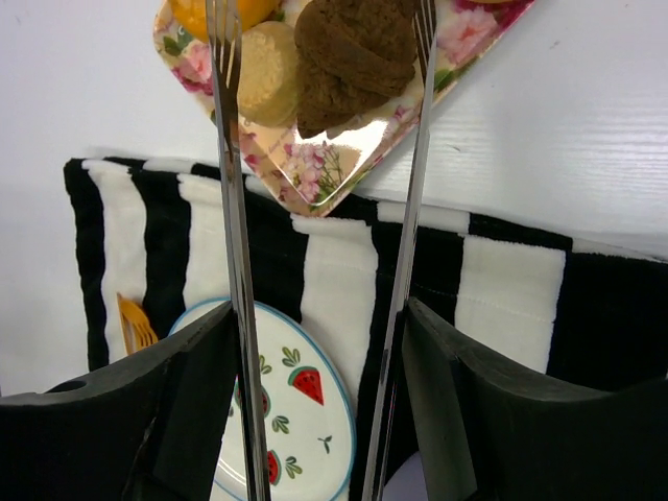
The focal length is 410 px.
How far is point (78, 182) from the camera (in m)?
0.388
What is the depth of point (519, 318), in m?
0.252
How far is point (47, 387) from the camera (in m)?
0.543
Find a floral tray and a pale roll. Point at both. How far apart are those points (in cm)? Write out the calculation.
Floral tray: at (313, 167), depth ≈ 29.7 cm
Pale roll: at (269, 75), depth ≈ 25.3 cm
Offset across the image ≈ 5.4 cm
Depth offset = 29.7 − 25.3 = 4.4 cm
Straight-line distance = √(offset across the image² + depth offset²) = √(5.4² + 4.4²) = 7.0 cm
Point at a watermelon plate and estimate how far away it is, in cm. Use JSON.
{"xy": [282, 407], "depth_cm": 35.4}
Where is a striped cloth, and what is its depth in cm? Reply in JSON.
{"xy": [326, 282], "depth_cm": 30.9}
